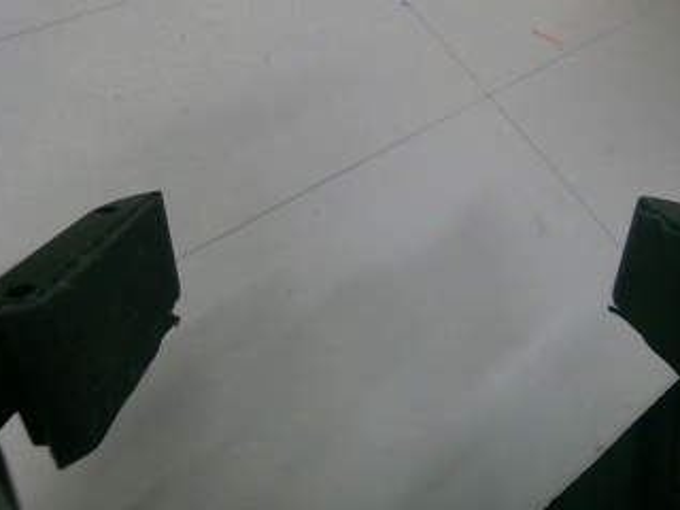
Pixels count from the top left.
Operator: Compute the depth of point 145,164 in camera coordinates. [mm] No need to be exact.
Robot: about 137 mm
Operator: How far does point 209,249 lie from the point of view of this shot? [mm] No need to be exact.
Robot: about 130 mm
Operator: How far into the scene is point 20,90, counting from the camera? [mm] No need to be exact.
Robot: about 142 mm
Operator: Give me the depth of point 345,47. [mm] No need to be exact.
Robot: about 162 mm
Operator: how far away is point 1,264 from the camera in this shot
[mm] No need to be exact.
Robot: about 123 mm
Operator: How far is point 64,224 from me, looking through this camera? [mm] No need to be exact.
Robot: about 128 mm
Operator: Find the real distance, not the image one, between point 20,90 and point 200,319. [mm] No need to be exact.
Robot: about 90 mm
